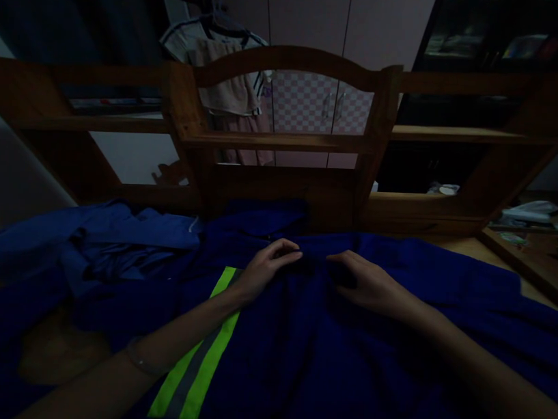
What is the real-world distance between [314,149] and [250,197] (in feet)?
0.883

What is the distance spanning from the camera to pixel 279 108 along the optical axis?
1.427 meters

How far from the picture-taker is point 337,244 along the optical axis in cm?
38.9

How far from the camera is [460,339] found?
0.218 m

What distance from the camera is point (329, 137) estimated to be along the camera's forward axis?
0.413m

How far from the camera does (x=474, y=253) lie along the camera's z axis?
0.410 metres

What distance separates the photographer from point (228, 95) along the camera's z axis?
1.108m

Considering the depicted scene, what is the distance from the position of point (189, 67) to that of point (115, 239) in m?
0.426

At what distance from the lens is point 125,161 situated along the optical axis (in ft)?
3.463

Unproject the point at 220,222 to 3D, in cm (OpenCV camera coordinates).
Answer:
(-11.5, 3.5, 43.8)

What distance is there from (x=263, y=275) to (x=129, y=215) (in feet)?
1.003

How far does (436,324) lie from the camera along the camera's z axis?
0.752ft

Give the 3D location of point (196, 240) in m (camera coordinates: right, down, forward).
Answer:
(-0.160, 0.081, 0.435)

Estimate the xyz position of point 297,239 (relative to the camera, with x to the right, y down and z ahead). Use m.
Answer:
(0.037, 0.075, 0.404)

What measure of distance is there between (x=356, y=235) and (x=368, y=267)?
0.142 meters

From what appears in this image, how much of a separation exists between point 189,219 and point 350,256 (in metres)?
0.337

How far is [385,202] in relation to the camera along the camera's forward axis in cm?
46.8

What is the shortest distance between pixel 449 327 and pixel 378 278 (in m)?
0.101
